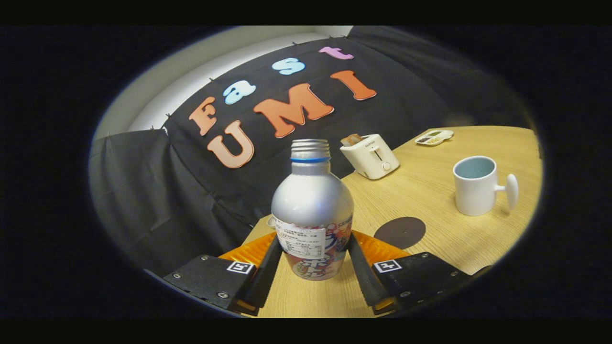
* **required jaw opening for the bottle:** 0.057 m.
